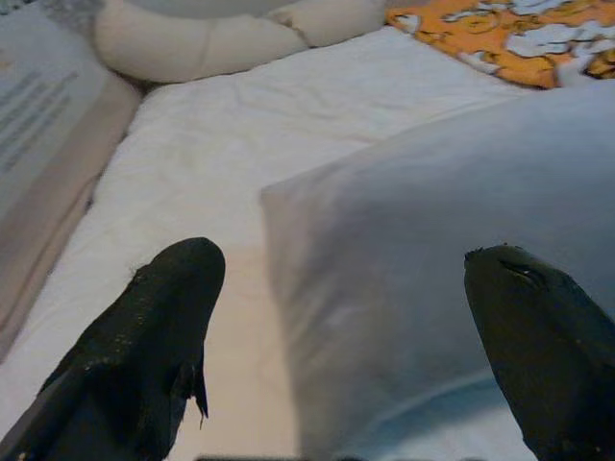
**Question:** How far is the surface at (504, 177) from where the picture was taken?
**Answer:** 0.233 metres

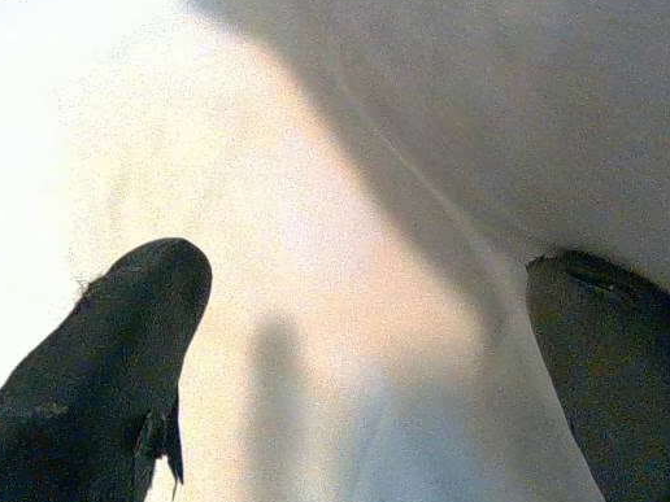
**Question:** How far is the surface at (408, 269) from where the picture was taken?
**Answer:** 0.180 metres

